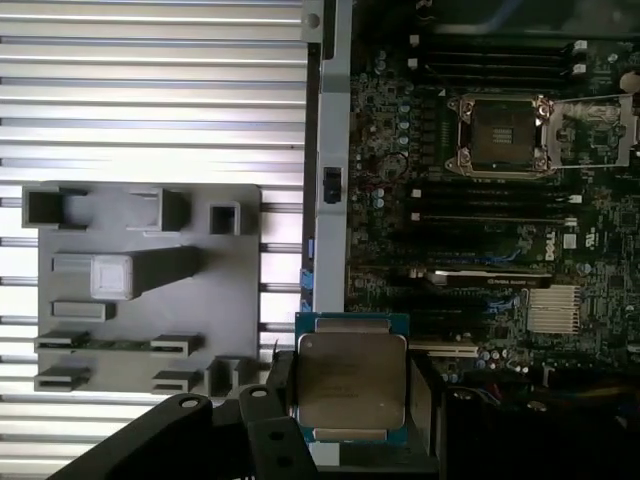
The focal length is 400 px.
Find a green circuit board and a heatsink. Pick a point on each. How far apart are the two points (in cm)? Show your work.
Green circuit board: pixel (483, 224), depth ~ 36.5 cm
Heatsink: pixel (554, 305), depth ~ 36.3 cm
Difference in the image plane ~ 10.0 cm
Depth difference = 36.5 - 36.3 = 0.2 cm
Distance = sqrt(difference in the image plane**2 + depth difference**2) = sqrt(10.0**2 + 0.2**2) = 10.0 cm
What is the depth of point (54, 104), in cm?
38.8
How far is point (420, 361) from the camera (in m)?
0.148
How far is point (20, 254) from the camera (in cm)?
39.3
